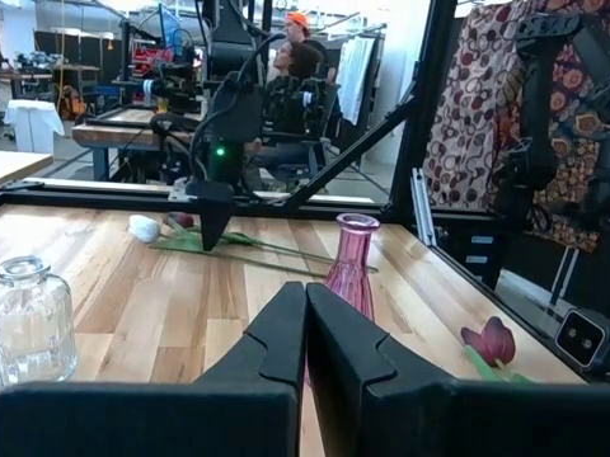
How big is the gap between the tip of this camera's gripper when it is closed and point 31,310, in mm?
268

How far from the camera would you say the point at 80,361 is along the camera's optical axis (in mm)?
344

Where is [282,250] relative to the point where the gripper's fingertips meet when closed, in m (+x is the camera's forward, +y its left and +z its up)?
(0.519, 0.036, -0.014)

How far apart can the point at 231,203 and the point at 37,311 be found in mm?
293

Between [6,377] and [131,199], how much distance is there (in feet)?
1.527

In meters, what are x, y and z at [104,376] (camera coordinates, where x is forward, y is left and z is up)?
(0.332, 0.169, -0.125)

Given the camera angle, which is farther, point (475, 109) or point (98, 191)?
point (475, 109)

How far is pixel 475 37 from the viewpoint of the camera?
2955 millimetres

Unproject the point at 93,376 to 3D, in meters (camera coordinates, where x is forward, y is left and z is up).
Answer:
(0.330, 0.178, -0.125)

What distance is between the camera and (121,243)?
58.4 centimetres

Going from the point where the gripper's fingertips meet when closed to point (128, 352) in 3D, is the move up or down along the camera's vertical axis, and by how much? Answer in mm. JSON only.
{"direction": "down", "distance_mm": 94}

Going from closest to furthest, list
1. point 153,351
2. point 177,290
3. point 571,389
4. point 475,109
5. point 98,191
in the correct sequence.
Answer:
point 571,389, point 153,351, point 177,290, point 98,191, point 475,109

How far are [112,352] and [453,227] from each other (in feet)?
2.131

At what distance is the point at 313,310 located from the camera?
0.088m

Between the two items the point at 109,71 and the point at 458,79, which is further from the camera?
the point at 109,71

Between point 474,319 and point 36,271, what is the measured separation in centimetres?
45.9

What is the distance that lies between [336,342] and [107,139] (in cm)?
176.0

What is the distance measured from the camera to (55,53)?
169.58 inches

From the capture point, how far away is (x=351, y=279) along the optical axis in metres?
0.337

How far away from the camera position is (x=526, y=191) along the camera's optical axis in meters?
0.824

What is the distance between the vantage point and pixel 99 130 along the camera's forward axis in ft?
5.212

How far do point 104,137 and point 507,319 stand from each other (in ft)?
5.178

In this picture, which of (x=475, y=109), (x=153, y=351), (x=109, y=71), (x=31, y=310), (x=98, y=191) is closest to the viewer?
(x=31, y=310)

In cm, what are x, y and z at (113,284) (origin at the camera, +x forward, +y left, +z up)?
(47.0, 22.7, -6.7)

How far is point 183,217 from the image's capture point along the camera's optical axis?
2.144 feet

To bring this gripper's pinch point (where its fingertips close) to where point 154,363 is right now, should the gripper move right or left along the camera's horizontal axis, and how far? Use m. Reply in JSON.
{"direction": "left", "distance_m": 0.136}

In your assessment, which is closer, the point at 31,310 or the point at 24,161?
the point at 31,310
